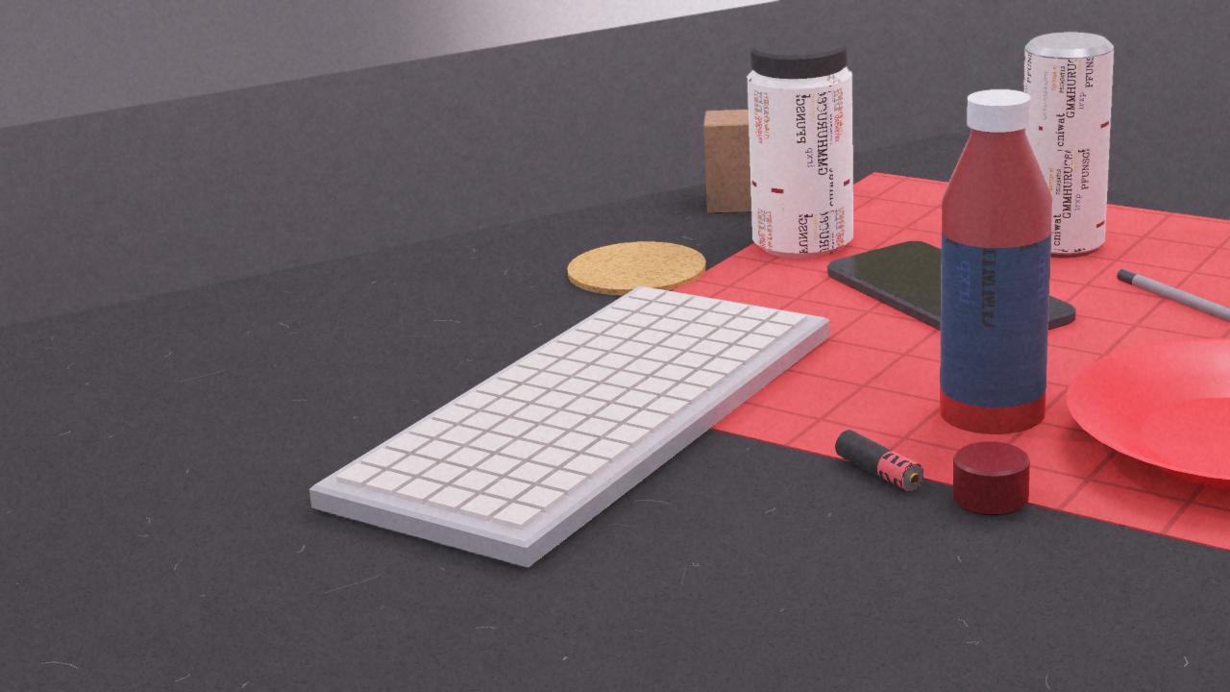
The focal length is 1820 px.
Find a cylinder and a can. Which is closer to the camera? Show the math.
Cylinder: at (991, 478), depth ≈ 83.7 cm
Can: at (1071, 133), depth ≈ 111.8 cm
Depths: 83.7 < 111.8
Closer to the camera: cylinder
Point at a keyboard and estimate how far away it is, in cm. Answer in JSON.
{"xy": [570, 424], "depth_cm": 92.6}
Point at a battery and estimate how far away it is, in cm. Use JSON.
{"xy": [879, 460], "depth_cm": 87.9}
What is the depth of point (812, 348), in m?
1.035
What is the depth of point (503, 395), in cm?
96.7
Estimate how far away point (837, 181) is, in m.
1.162
